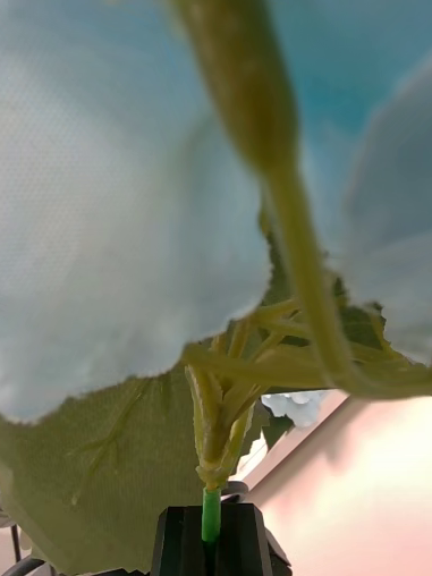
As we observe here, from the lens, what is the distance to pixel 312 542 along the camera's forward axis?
17.82 inches

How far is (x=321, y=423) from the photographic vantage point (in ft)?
1.917

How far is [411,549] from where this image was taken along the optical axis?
1.214 feet

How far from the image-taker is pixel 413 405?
19.18 inches

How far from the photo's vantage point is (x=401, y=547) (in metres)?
0.378

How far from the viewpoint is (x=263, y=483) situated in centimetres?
58.4

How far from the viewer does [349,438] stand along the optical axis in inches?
20.70

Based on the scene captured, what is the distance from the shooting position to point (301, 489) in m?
0.524

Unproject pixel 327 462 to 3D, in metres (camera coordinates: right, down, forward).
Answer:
(0.131, 0.206, 0.525)

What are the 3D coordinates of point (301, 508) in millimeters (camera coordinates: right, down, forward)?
(96, 250, 500)

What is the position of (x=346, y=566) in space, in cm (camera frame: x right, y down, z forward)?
(11.9, 25.4, 40.2)

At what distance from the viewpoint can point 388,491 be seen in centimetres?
43.0
